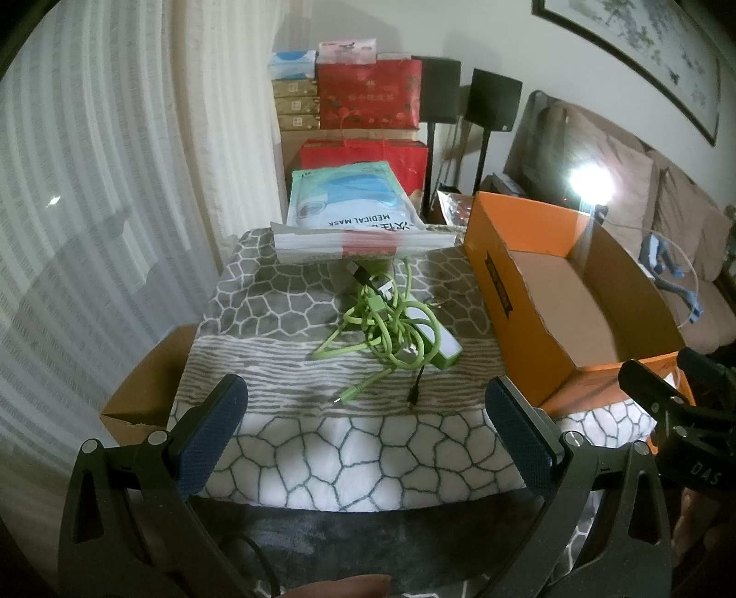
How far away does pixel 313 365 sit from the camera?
275 millimetres

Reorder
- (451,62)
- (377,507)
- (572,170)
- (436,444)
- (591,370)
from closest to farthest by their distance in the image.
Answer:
(591,370) → (377,507) → (436,444) → (451,62) → (572,170)

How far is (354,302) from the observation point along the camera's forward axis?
0.34 meters

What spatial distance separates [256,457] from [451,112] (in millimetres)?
949

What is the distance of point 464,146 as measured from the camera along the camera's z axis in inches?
41.04

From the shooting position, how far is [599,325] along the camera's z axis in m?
0.31

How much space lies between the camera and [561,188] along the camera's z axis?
2.350 feet

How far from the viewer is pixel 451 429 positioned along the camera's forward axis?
0.22m

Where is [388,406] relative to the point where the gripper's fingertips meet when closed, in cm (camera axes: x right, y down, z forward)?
(2.2, 6.5, 11.2)

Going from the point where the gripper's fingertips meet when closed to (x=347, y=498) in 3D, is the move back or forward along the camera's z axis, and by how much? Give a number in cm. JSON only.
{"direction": "forward", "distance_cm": 5.2}

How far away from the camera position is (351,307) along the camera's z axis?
32.9 cm

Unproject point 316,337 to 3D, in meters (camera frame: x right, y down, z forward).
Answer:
(-0.052, 0.044, 0.300)

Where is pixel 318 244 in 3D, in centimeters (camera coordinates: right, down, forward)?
(-3.6, -4.1, 21.8)

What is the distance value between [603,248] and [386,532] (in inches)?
19.57

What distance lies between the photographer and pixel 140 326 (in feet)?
1.30

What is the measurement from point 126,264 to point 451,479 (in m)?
0.52

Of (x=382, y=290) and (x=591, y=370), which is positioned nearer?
(x=591, y=370)

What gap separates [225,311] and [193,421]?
283mm

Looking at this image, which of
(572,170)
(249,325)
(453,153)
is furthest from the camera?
(453,153)

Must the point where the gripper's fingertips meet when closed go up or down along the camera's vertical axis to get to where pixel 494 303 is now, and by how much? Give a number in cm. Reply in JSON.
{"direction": "up", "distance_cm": 2.7}

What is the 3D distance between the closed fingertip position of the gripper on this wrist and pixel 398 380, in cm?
14.4

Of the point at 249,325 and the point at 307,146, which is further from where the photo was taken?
the point at 307,146

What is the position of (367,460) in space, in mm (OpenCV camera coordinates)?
(2, 134, 206)

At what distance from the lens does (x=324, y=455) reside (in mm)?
209

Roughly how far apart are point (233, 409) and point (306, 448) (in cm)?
15.0

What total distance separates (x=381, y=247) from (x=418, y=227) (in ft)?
0.18

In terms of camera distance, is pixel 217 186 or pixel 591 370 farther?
pixel 217 186
